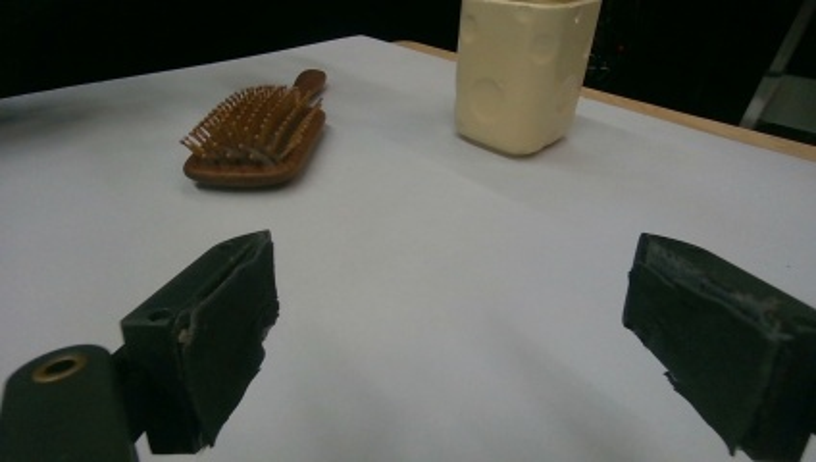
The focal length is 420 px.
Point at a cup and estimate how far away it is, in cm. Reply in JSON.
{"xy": [526, 37], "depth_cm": 27.5}
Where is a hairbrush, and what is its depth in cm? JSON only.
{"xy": [251, 143], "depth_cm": 29.1}
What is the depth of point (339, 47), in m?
0.615
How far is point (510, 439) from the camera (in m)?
0.152
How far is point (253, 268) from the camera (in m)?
0.082
